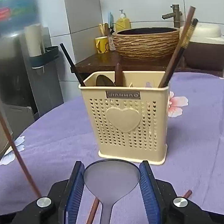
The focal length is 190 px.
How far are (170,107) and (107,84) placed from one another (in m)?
0.232

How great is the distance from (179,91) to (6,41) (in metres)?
0.875

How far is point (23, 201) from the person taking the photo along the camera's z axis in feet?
0.970

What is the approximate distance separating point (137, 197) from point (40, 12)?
45.21 inches

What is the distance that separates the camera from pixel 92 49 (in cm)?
124.1

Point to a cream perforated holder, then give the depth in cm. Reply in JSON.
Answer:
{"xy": [130, 122], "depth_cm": 30.8}

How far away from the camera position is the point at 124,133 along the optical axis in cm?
32.7

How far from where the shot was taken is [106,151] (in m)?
0.372

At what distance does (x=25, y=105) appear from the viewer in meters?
1.076

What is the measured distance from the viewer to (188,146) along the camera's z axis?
1.202 ft

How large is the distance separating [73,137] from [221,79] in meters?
0.516

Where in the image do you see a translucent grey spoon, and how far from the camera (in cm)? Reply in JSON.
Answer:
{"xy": [109, 181], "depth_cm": 11.1}

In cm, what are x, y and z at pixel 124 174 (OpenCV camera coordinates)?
(0.8, 3.8, 11.2)

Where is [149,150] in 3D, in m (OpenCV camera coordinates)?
(0.067, 0.067, 0.330)

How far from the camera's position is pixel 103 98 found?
29.9 centimetres

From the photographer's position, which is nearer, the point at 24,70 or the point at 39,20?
the point at 24,70

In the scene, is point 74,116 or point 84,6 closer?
point 74,116

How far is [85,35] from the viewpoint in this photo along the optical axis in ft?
3.771

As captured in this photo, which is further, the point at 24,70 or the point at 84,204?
the point at 24,70
